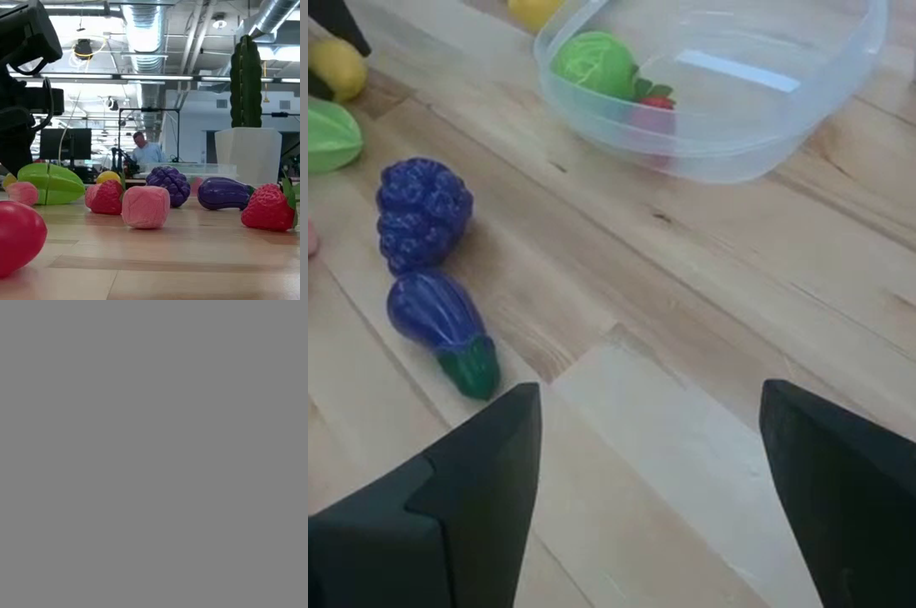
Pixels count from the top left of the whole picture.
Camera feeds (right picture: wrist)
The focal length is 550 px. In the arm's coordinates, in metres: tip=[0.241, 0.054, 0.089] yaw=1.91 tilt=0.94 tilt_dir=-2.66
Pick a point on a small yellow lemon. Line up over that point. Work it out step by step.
Small yellow lemon: at (337, 70)
Going straight down, the gripper lands at: (687, 517)
Error right in the image ≈ -0.219 m
Error up in the image ≈ 0.304 m
Image right, in the arm's axes = (cos(yaw), sin(yaw)) = (cos(1.91), sin(1.91)) = (-0.333, 0.943)
Image up, in the arm's axes = (-sin(yaw), cos(yaw)) = (-0.943, -0.333)
Move = error right * image right + error up * image up = -0.219 * (-0.333, 0.943) + 0.304 * (-0.943, -0.333) = (-0.214, -0.308) m
Goal = tip + move = (0.241, 0.054) + (-0.214, -0.308) = (0.027, -0.254) m
Length of the move = sqrt((-0.214)^2 + (-0.308)^2) = 0.375 m
Already lined up (within 0.02 m)? 0.375 >= 0.02, so no
